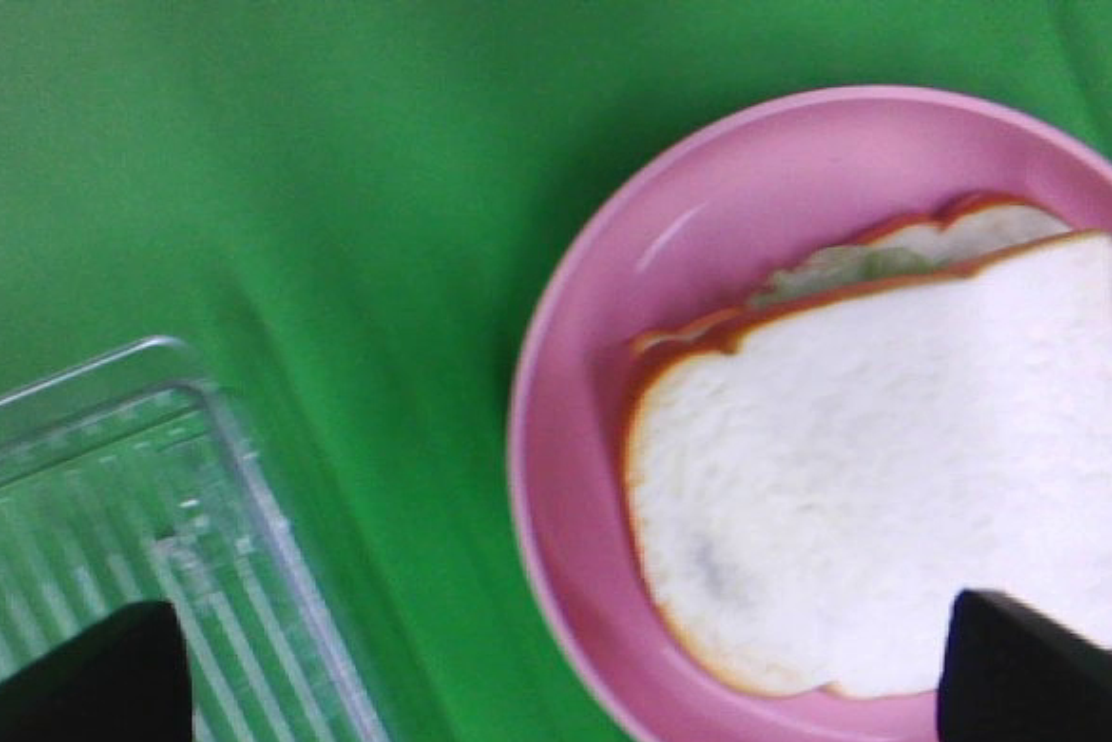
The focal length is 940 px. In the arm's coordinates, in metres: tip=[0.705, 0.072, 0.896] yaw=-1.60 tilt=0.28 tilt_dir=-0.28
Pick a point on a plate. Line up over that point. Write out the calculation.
Plate: at (803, 170)
Spot straight below the gripper: (518, 487)
Offset right in the picture ≈ 0.080 m
Offset up in the picture ≈ 0.089 m
Picture right, in the arm's axes = (cos(yaw), sin(yaw)) = (cos(-1.60), sin(-1.60)) = (-0.029, -1.000)
Picture up, in the arm's axes = (-sin(yaw), cos(yaw)) = (1.000, -0.029)
Move = offset right × picture right + offset up × picture up = 0.080 × (-0.029, -1.000) + 0.089 × (1.000, -0.029) = (0.087, -0.083) m
New position = tip + move = (0.705, 0.072) + (0.087, -0.083) = (0.792, -0.011) m
Distance to move = √(0.087² + (-0.083)²) = 0.120 m
Lined up before the move (within 0.02 m)? 0.120 ≥ 0.02, so no
